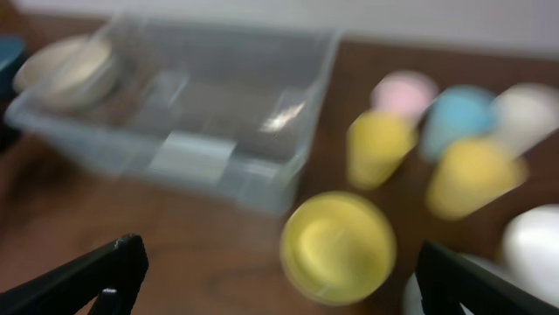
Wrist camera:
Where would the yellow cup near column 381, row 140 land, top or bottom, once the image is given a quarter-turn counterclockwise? Top
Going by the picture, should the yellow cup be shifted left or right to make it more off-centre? Right
